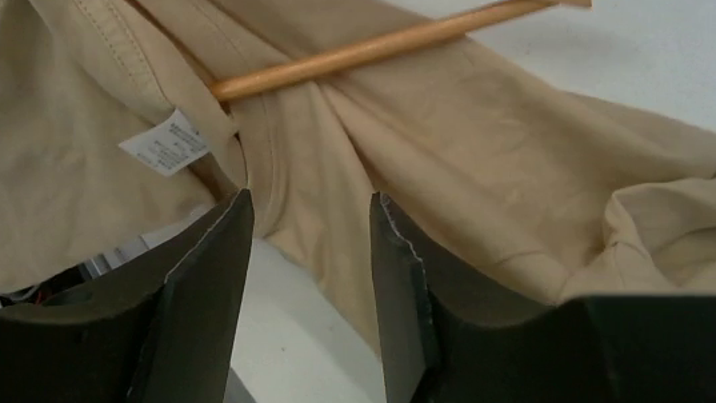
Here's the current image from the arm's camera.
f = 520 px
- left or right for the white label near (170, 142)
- Left
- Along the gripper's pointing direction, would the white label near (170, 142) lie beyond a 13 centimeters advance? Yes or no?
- No
